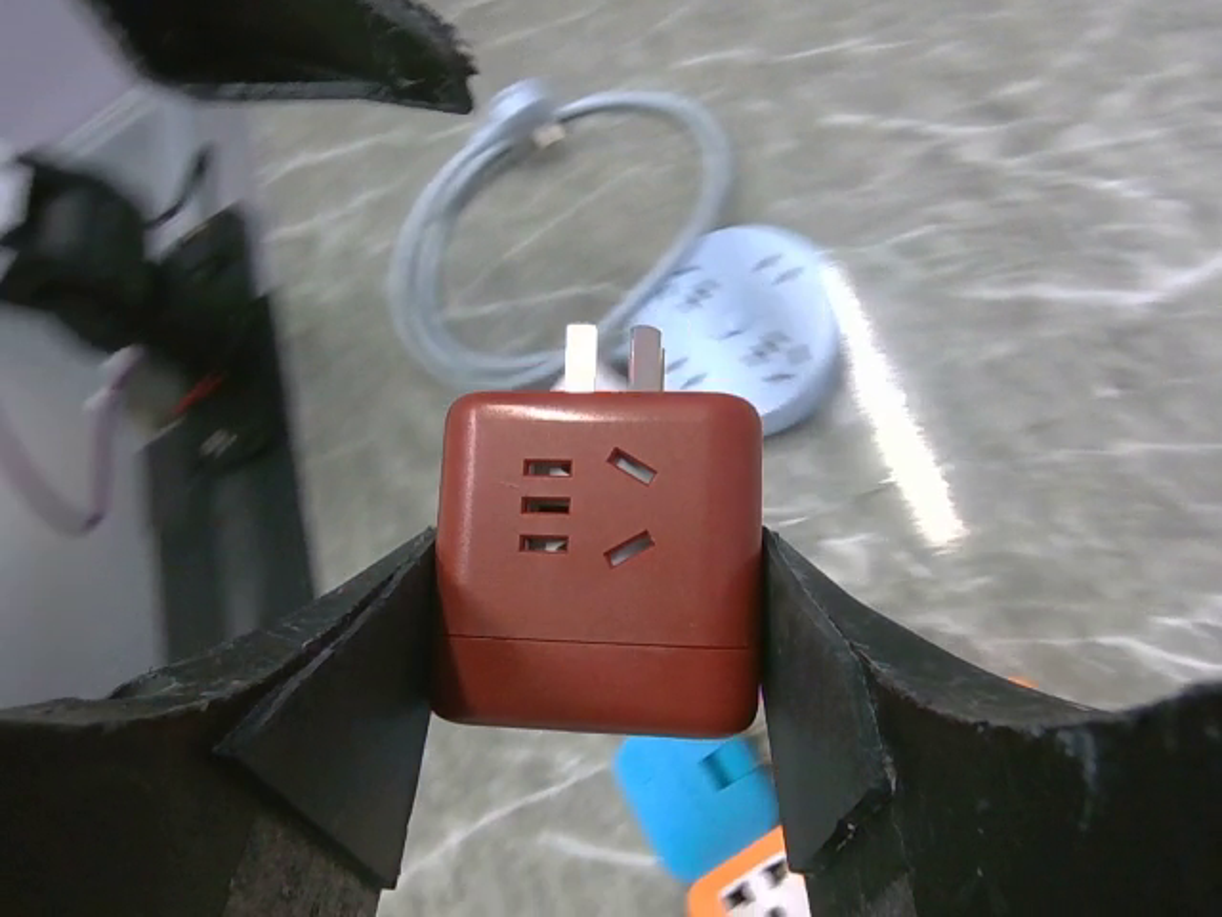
For a loop over y counting down from height-1 in top-left-origin pixel coordinates, which is reached first, the round pale blue socket hub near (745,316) or the red-brown cube plug adapter?
The red-brown cube plug adapter.

If the round pale blue socket hub and the red-brown cube plug adapter were slid sideways until both sat on one line of sight from the camera, which would be hidden behind the other, the round pale blue socket hub or the red-brown cube plug adapter?
The round pale blue socket hub.

